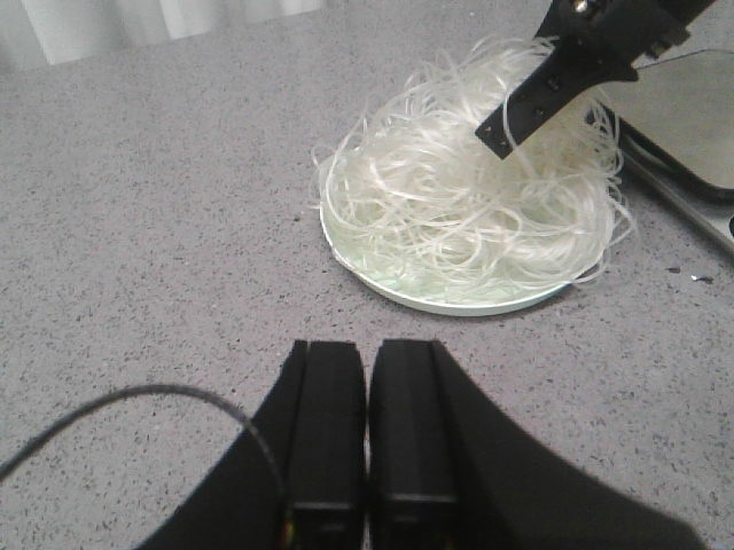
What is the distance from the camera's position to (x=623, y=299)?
326 mm

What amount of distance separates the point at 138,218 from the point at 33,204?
0.090 meters

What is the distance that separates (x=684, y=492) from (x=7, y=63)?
69.7cm

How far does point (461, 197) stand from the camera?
31.3cm

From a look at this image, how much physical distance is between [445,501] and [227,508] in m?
0.029

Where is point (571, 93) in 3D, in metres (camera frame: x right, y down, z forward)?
(0.096, -0.074, 0.268)

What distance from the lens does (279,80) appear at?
541mm

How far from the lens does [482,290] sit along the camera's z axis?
330mm

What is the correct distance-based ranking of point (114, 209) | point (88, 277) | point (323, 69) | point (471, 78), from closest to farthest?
point (471, 78) → point (88, 277) → point (114, 209) → point (323, 69)

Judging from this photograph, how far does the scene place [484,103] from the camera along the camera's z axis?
32.3 cm

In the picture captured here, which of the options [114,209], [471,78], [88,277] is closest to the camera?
[471,78]

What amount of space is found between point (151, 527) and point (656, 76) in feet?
1.433

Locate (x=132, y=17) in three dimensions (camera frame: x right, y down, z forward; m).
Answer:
(-0.260, -0.256, 0.626)

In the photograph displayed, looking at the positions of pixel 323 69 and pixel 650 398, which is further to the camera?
pixel 323 69

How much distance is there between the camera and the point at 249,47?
1.958 feet

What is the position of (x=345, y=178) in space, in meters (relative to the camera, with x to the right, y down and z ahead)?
(-0.014, -0.045, 0.355)

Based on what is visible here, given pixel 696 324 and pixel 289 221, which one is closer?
pixel 696 324

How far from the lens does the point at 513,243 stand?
1.027 ft

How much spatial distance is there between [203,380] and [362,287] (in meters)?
0.107

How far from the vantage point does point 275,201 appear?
1.353 ft

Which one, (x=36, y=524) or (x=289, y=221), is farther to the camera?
(x=289, y=221)

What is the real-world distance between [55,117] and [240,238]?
10.38 inches

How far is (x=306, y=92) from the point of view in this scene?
522 millimetres
